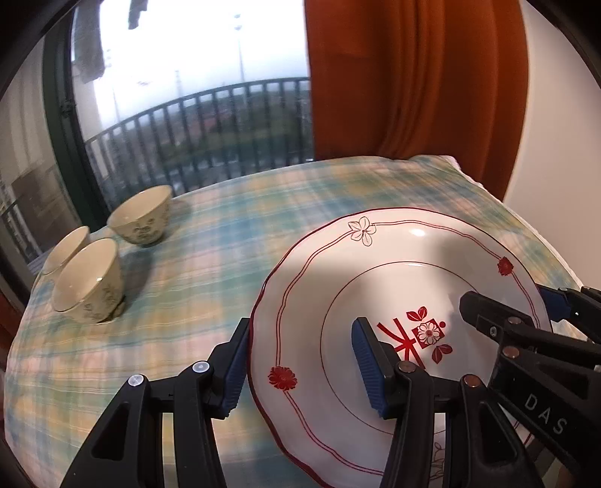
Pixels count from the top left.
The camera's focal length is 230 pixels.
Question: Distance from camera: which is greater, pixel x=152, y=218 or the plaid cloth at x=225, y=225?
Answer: I think the plaid cloth at x=225, y=225.

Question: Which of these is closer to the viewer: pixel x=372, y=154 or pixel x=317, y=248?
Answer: Should be pixel x=317, y=248.

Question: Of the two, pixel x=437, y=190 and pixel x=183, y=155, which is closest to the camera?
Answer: Pixel x=437, y=190 is closest.

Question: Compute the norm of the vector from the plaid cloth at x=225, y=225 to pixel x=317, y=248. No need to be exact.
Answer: They're about 27 cm apart.

